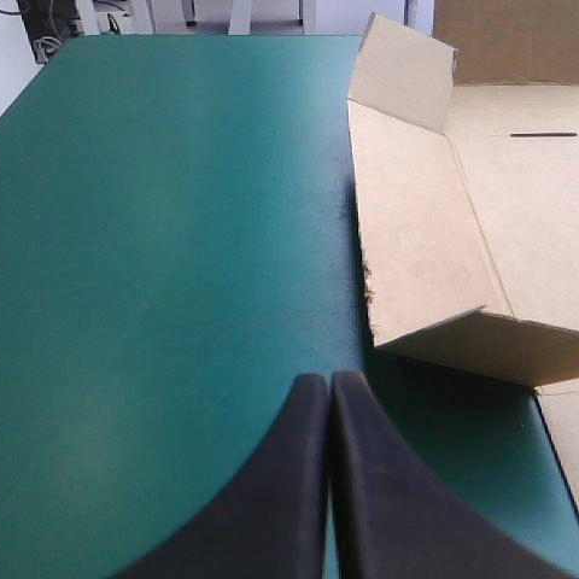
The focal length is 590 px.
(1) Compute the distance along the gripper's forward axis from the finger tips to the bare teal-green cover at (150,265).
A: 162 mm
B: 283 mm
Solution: B
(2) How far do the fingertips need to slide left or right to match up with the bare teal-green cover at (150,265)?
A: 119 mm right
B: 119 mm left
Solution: B
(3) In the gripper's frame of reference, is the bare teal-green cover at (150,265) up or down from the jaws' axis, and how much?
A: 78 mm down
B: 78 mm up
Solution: A
